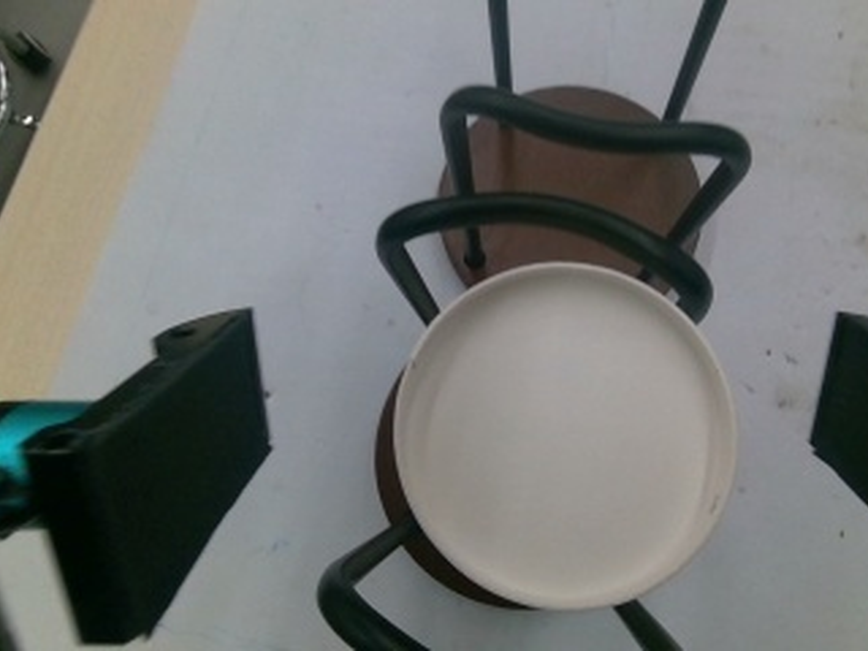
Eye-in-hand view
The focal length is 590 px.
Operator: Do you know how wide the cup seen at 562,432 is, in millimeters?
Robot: Roughly 55 millimeters
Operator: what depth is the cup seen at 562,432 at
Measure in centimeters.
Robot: Roughly 9.8 centimeters
